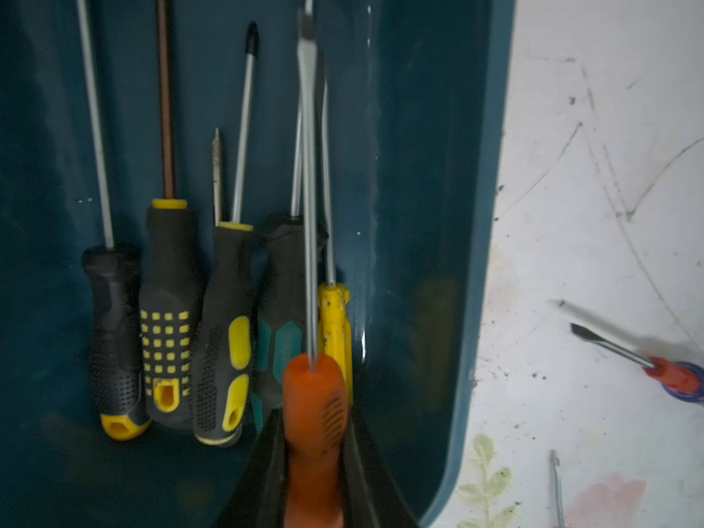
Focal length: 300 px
Query: How far am I from the screwdriver at x=111, y=262, measured at the fingertips?
Result: 10.1 cm
Query: What is the two-direction offset between the gripper axis and the teal storage box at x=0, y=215?
Result: left by 11.0 cm; up by 5.4 cm
Query: What is the remaining forward travel for the fingers to reach the teal storage box?
Result: 3.6 cm
